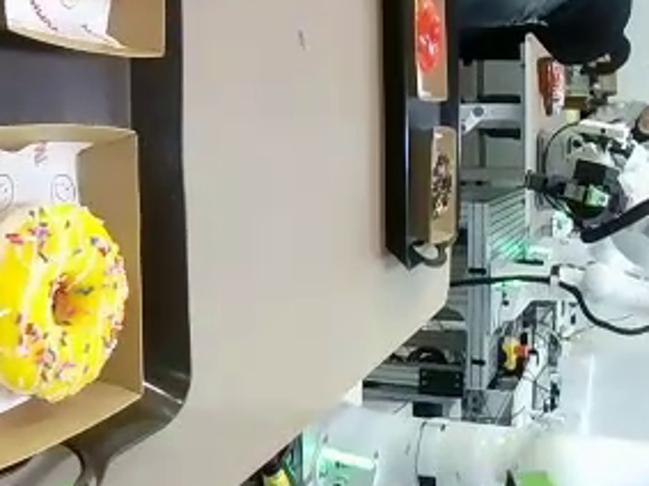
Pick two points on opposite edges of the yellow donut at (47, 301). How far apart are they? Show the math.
Actual size ≈ 9.1 cm
Edge pixels: (47, 205), (47, 400)
Size in pixels = 400 − 205 = 195 px
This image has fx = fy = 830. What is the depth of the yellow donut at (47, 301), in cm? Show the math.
Distance from the camera = focal length × actual size / size in pixels = 830 × 9.1 / 195 = 38.7 cm
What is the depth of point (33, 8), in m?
0.386
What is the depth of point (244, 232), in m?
0.625
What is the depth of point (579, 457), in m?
1.024
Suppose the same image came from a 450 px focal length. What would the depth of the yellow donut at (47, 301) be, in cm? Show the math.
Distance from the camera = focal length × actual size / size in pixels = 450 × 9.1 / 195 = 21.0 cm
